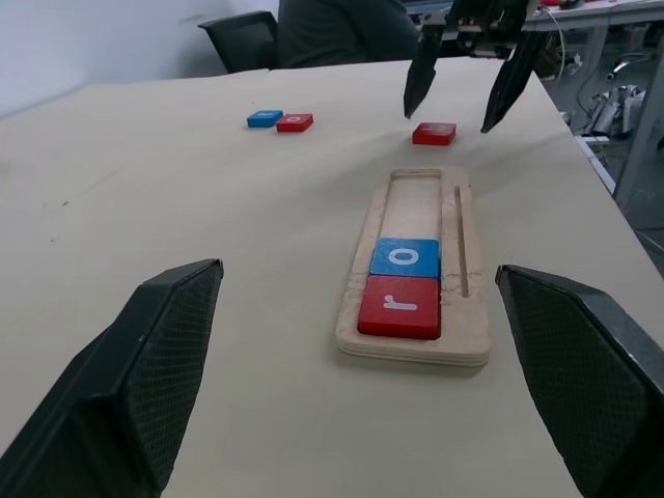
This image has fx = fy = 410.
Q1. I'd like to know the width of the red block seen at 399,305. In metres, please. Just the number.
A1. 0.032

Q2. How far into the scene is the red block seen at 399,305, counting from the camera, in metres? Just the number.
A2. 0.169

